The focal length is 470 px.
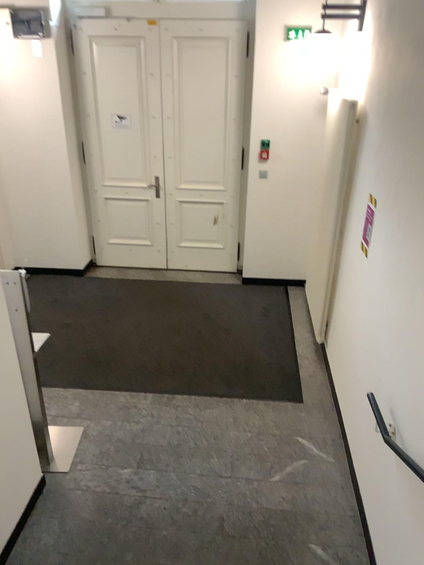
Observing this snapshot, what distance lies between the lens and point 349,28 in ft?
11.1

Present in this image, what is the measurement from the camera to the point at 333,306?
12.9 feet

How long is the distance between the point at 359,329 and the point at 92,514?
198cm

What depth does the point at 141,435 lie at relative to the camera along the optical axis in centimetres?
333

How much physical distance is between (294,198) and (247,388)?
7.05 feet

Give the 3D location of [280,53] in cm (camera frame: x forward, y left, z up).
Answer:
(445, -66, 213)

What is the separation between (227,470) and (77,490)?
3.12 ft

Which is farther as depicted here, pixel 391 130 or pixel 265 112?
pixel 265 112

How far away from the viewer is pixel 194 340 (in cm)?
445

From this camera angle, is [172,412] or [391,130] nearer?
[391,130]

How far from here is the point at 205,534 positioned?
265cm

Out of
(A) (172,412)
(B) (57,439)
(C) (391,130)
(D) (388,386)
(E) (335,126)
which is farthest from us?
(E) (335,126)

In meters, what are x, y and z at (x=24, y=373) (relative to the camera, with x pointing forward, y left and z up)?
(2.43, 0.97, -0.50)

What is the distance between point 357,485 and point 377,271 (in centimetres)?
131

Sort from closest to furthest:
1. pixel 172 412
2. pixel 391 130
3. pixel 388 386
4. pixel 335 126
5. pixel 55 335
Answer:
pixel 388 386, pixel 391 130, pixel 172 412, pixel 335 126, pixel 55 335

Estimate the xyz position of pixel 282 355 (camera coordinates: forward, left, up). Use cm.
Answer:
(422, -65, -71)

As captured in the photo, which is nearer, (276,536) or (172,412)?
(276,536)

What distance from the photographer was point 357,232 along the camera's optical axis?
10.8 feet

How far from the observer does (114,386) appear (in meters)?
3.81

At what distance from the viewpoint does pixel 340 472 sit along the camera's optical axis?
3053mm

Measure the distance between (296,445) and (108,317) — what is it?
2.37 m

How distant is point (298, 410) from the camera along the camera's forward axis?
359cm

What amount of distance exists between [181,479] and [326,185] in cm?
276
